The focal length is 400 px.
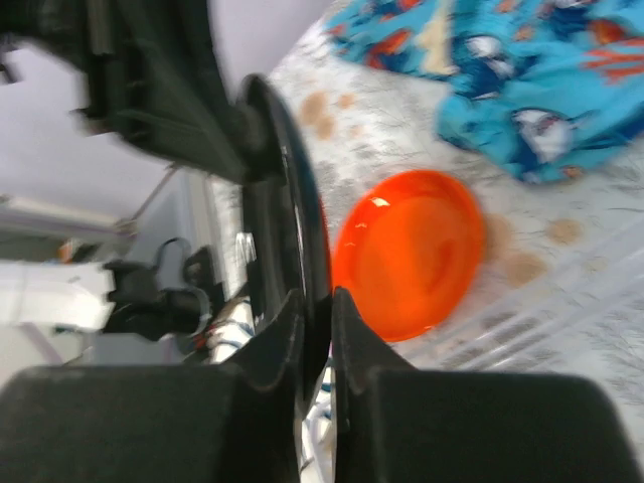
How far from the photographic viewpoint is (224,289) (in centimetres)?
54.9

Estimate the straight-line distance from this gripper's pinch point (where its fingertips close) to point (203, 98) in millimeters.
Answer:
136

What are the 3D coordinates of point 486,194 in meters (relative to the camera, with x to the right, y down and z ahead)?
(0.133, -0.042, 0.319)

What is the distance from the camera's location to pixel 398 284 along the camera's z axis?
346 millimetres

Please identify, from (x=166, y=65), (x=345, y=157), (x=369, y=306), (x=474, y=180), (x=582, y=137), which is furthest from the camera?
(x=345, y=157)

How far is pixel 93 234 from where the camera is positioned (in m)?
0.761

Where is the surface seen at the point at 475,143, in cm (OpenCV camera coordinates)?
(11.4, -7.7, 29.4)

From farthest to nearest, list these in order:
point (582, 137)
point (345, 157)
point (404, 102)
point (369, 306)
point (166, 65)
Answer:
1. point (345, 157)
2. point (404, 102)
3. point (369, 306)
4. point (582, 137)
5. point (166, 65)

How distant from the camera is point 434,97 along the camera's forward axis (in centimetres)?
37.1

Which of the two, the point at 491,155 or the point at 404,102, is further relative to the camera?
the point at 404,102

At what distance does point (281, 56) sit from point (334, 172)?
0.261m

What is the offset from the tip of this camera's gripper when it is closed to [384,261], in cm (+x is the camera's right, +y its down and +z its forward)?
(5.9, -0.5, 21.3)

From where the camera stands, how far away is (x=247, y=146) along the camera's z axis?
226 mm

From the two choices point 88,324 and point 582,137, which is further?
point 88,324

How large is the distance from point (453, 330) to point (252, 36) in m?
0.481

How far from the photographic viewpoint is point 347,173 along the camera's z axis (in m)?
0.430

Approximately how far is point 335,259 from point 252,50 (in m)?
0.373

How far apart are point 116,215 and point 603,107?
821 mm

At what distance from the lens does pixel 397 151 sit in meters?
0.388

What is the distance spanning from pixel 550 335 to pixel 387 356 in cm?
23.8

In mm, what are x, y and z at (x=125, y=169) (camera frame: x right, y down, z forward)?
(-357, -139, 712)

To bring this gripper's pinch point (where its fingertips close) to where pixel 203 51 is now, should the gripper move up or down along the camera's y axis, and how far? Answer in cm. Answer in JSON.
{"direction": "up", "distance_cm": 12.9}

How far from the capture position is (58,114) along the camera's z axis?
582mm

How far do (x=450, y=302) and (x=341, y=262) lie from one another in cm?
12.1

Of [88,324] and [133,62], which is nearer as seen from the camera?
[133,62]

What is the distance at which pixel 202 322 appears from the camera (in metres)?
0.537

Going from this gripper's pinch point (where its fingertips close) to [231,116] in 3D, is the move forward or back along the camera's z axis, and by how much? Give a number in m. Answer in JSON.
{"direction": "forward", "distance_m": 0.076}
